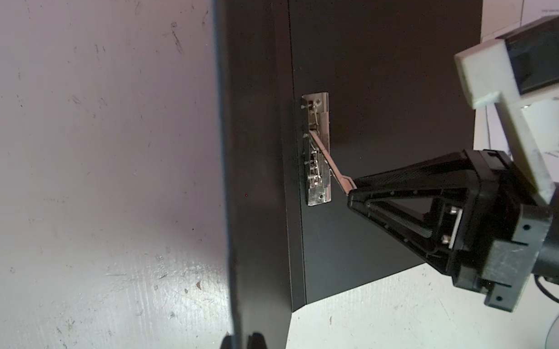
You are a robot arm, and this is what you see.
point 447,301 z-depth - 43.9 centimeters
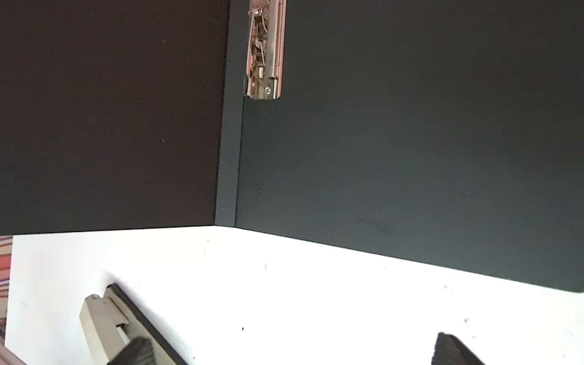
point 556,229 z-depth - 19.1 centimeters
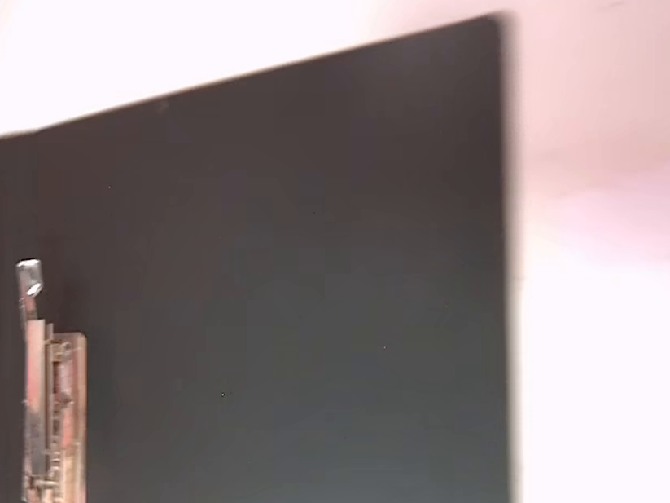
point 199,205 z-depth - 25.3 centimeters
